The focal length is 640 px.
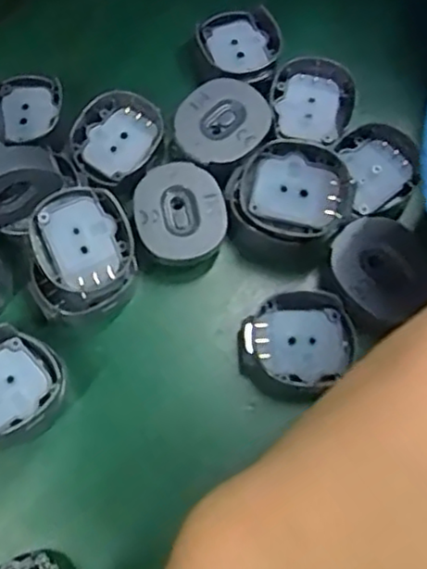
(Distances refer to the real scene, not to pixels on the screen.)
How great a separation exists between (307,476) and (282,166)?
0.10m

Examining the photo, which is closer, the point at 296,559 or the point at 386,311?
the point at 296,559

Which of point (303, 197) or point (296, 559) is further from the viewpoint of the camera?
point (303, 197)

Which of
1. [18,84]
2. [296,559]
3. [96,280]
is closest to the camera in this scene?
[296,559]

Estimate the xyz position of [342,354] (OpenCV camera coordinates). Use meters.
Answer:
(0.033, 0.017, 0.173)

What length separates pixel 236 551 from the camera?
0.08 meters

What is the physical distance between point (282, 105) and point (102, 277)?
0.253 feet

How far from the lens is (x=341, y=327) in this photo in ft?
0.57

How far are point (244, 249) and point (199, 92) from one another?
48 millimetres

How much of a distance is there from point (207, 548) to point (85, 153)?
0.13 meters

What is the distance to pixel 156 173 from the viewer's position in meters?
0.18

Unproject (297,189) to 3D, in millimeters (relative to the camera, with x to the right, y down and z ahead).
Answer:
(22, -26, 173)

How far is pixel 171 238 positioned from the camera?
17.1cm

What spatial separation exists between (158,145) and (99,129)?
2.0cm

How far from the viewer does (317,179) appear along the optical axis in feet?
0.56

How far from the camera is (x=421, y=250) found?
17.3 centimetres

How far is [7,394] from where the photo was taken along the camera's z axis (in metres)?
0.15

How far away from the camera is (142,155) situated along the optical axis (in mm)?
185

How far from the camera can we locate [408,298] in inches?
6.71

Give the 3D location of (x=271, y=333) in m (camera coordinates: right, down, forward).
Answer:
(0.015, 0.012, 0.173)

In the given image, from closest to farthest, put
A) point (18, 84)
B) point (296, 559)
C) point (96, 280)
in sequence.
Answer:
point (296, 559), point (96, 280), point (18, 84)

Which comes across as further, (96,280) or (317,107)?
(317,107)

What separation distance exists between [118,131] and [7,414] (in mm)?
86
